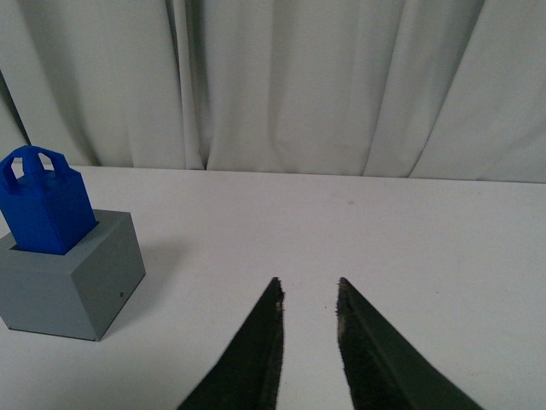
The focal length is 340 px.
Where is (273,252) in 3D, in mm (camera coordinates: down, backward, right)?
(52, -411, 0)

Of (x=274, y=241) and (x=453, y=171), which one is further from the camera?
(x=453, y=171)

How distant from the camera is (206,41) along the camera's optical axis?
1.544 ft

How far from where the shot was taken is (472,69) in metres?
0.437

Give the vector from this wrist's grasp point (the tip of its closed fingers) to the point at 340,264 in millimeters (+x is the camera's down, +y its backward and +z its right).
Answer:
(41, -291, 70)

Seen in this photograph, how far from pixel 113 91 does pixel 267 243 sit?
35.6 centimetres

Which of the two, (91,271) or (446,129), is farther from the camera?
(446,129)

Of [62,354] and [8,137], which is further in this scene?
[8,137]

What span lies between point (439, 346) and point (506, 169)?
38.7 centimetres

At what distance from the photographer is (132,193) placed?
0.536 metres

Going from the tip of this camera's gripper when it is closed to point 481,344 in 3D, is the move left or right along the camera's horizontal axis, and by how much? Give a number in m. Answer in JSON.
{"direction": "right", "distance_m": 0.177}

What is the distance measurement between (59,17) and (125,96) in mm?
131

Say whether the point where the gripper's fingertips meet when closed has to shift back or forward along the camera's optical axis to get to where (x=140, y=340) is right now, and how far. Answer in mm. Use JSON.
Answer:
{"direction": "forward", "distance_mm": 200}

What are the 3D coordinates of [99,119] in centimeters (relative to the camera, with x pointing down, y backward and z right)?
(-15.3, -57.2, -29.5)

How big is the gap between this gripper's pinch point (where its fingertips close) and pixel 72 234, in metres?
0.250

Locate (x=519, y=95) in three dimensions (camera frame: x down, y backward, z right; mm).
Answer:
(-154, -455, 334)

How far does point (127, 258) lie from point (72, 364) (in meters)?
0.100

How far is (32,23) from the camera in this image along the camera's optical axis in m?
0.475

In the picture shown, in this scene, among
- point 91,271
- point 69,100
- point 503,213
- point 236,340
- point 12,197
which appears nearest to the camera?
point 236,340

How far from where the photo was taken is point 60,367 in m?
0.277

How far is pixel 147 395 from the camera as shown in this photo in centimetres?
25.7

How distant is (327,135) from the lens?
541 mm

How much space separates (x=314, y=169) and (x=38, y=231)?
420 mm

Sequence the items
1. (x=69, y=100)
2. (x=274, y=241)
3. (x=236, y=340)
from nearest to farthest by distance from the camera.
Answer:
(x=236, y=340) → (x=274, y=241) → (x=69, y=100)

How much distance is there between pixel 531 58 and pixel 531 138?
12.7 cm

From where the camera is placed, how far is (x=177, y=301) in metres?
0.342

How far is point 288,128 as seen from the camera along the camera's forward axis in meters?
0.540
